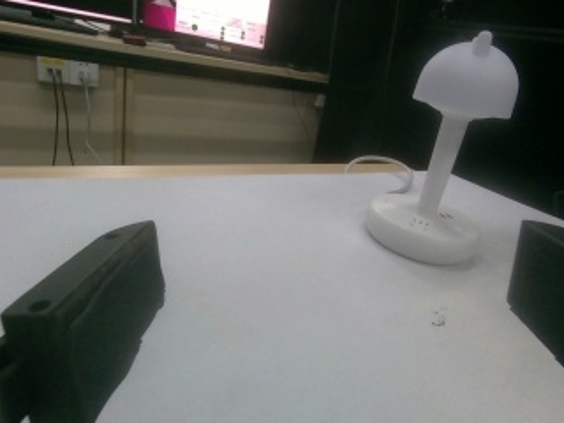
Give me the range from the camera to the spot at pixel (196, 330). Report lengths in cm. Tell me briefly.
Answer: About 22.7 centimeters.
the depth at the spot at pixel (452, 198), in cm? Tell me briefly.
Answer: Around 57.8 centimeters.
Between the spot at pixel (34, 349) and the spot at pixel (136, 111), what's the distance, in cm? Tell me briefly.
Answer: Around 151.8 centimeters.
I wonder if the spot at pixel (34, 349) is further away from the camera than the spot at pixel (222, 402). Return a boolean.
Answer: False
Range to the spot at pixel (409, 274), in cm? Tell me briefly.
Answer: 33.3 centimeters or so.
